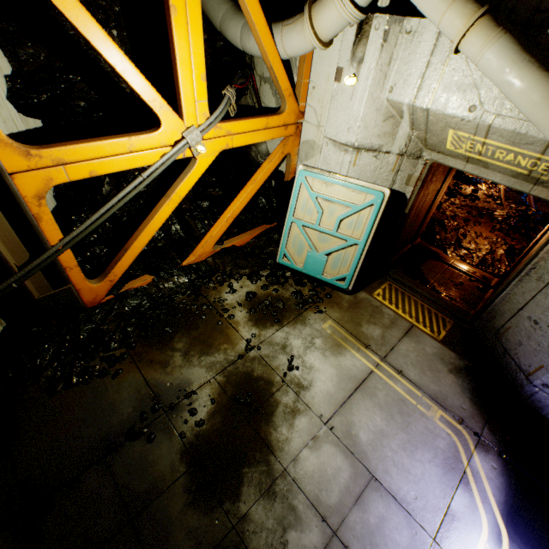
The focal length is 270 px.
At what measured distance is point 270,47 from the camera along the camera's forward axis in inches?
163

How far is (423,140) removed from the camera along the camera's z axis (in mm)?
4160

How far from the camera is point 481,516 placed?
3.10 metres

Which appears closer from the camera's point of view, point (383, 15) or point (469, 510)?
point (469, 510)

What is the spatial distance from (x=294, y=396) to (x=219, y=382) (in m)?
1.10

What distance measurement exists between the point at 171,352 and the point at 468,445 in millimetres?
4333

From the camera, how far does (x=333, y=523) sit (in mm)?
2947

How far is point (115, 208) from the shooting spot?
3.79 meters

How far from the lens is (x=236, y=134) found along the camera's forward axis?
4586 mm

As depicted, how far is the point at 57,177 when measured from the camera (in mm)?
3236

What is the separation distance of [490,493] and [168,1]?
6796 mm

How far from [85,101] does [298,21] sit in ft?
11.5

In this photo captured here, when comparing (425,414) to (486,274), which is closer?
(425,414)

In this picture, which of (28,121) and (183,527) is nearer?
(183,527)

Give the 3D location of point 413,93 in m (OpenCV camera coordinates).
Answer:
(1.84, -2.42, 3.65)

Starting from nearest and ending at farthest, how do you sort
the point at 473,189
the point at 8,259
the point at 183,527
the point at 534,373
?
the point at 183,527 < the point at 8,259 < the point at 534,373 < the point at 473,189

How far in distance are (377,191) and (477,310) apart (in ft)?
10.5

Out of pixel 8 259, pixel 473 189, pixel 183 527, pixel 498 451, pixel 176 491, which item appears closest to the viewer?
pixel 183 527

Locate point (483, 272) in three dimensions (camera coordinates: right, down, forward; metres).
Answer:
(4.69, -0.05, 6.16)

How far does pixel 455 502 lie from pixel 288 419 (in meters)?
2.09

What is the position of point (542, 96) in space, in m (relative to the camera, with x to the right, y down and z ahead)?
(2.55, -1.69, 2.61)

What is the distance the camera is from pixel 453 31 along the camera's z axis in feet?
9.57

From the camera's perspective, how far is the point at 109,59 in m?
2.98
